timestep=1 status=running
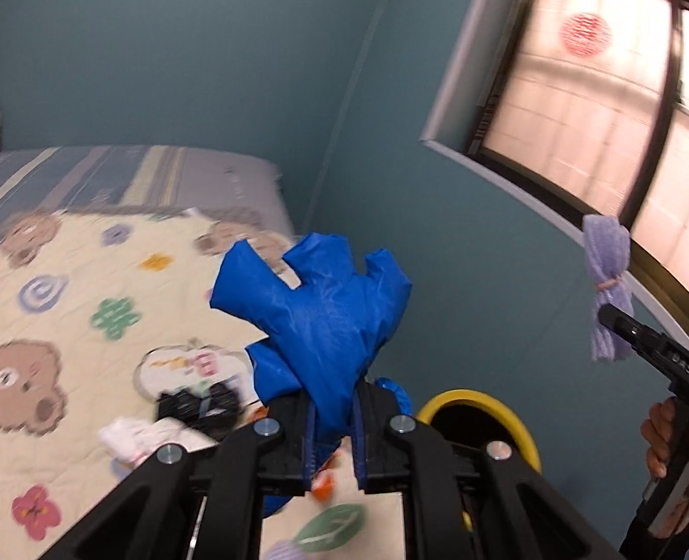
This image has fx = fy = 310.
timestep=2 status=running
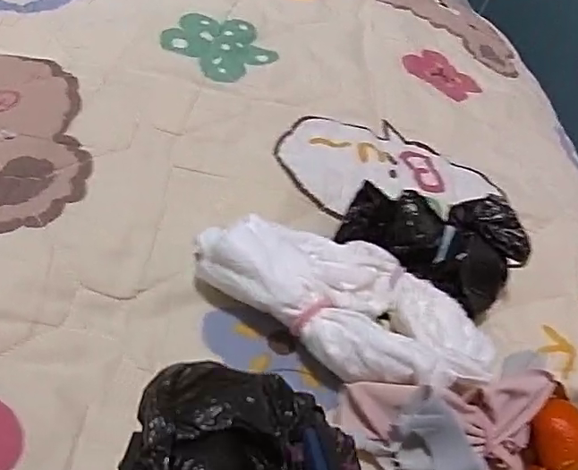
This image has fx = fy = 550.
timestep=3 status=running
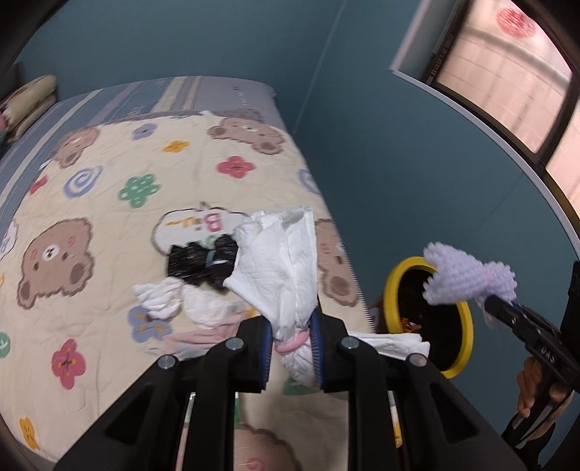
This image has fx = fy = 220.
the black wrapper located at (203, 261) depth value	309 mm
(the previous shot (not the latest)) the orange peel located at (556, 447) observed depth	251 mm
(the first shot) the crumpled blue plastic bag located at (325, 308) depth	103 mm
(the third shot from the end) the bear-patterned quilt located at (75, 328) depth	377 mm
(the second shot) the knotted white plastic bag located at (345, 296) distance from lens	281 mm
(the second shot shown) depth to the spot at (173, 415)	108 mm
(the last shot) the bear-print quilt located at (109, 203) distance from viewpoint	338 mm
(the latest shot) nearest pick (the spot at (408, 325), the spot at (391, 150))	The spot at (408, 325)
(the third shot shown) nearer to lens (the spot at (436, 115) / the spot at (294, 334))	The spot at (294, 334)
